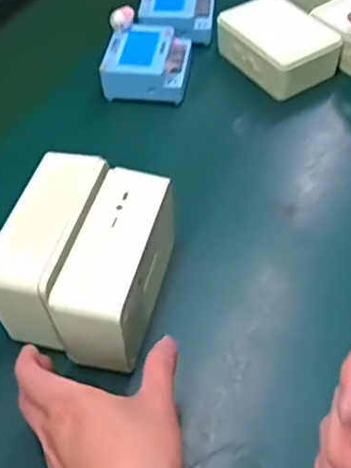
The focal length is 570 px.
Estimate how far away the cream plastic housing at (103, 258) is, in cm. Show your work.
Opposite edges: (145, 172), (80, 364)
True span ≈ 16.8 cm
Apparent span = sqrt((145 - 80)^2 + (364 - 172)^2) = 203 px
Distance from the camera = focal length * true span / apparent span = 570 * 16.8 / 203 = 47.2 cm
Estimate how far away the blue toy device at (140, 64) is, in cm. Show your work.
Opposite edges: (100, 64), (189, 64)
True span ≈ 11.4 cm
Apparent span = 189 - 100 = 89 px
Distance from the camera = focal length * true span / apparent span = 570 * 11.4 / 89 = 73.0 cm
